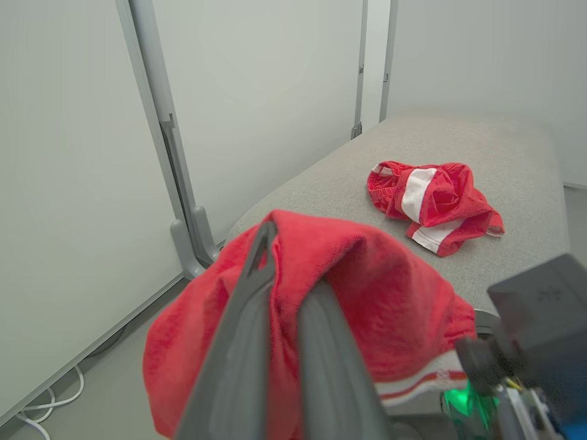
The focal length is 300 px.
shallower of the point at (12,377) and the point at (393,49) - the point at (12,377)
sensor-to-point at (319,154) distance - 134.9 centimeters
the point at (561,284) depth - 8.6 centimeters
depth of the point at (123,203) - 64.4 centimeters
the point at (569,323) z distance from camera - 7.7 centimeters
real distance the point at (561,284) to the point at (549,96) - 140.4 centimeters
